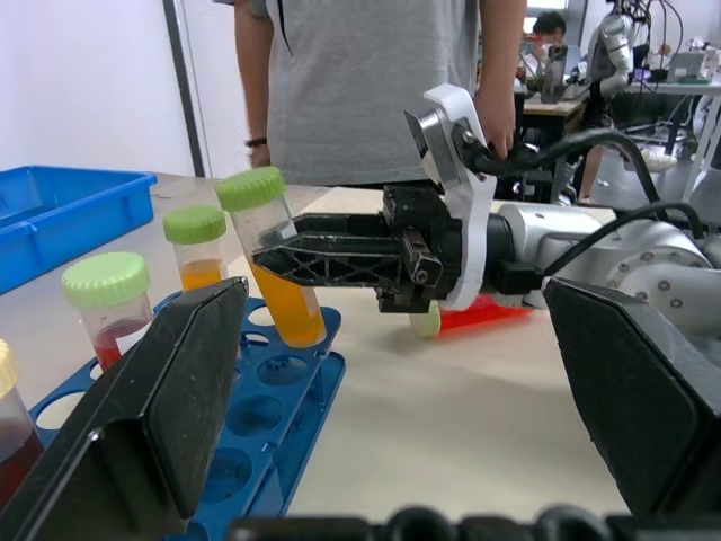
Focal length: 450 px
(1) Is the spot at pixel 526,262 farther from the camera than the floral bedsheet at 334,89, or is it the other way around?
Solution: floral bedsheet not visible
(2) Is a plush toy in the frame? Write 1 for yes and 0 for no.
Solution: 0
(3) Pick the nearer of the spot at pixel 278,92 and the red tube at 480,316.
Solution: the red tube at 480,316
